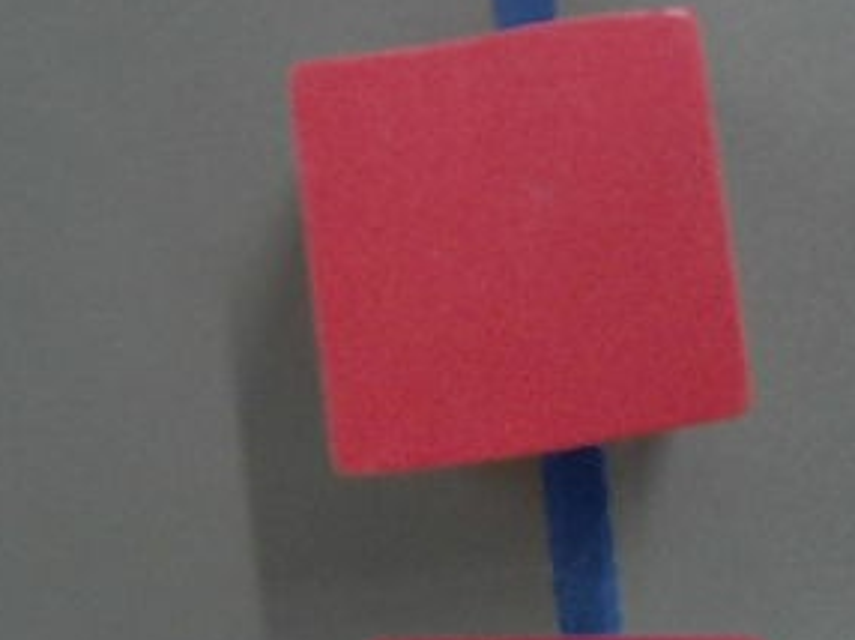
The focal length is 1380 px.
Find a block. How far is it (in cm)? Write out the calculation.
Location: (512, 186)
Endpoints: (311, 270), (726, 212)
Span in the image = √((726 - 311)² + (270 - 212)²) = 419 px
Actual span ≈ 5.0 cm
Depth = focal length × actual span / span in the image = 1380 × 5.0 / 419 = 16.5 cm
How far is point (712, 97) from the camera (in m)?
0.216
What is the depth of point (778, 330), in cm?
21.4
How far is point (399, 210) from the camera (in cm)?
16.7
